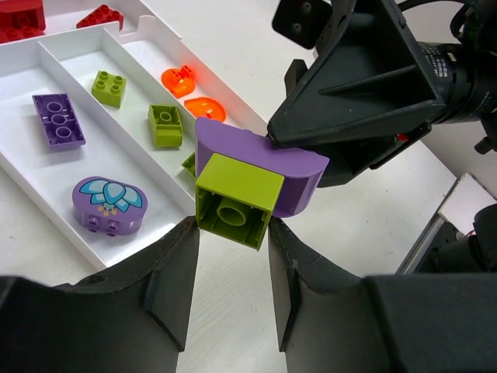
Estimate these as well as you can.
If you use the purple brick @ (x=54, y=108) as a reference, is the lime green brick @ (x=237, y=193) on the left or the right in the photo? Right
Where is the purple brick @ (x=54, y=108) vertically in the frame compared to the white tray @ (x=67, y=50), up or down? Down
Which way must the white tray @ (x=67, y=50) move to be centred horizontally in the photo, right or left? Right
Judging by depth from the camera, is the white tray @ (x=67, y=50) farther or closer than the lime green brick @ (x=237, y=193)? Farther
is a 1 centimetre opening between the fingers wide enough for the lime green brick @ (x=237, y=193)? No
What is the depth of the lime green brick @ (x=237, y=193) relative to the purple brick @ (x=54, y=108), as seen from the camera: closer or farther? Closer
